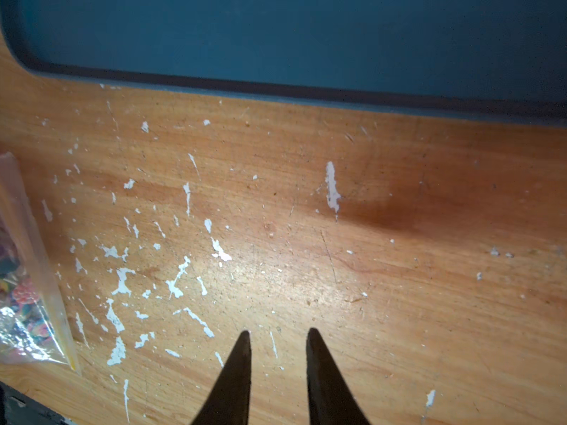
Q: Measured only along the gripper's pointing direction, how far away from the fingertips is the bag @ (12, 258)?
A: About 11.1 centimeters along the axis.
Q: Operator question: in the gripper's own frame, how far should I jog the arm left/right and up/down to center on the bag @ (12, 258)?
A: The gripper should go 24.8 centimeters to the left and 4.9 centimeters down.
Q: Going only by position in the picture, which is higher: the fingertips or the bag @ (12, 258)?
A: The bag @ (12, 258) is higher in the picture.
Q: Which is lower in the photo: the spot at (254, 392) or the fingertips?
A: In the photo, the spot at (254, 392) appears lower than the fingertips.
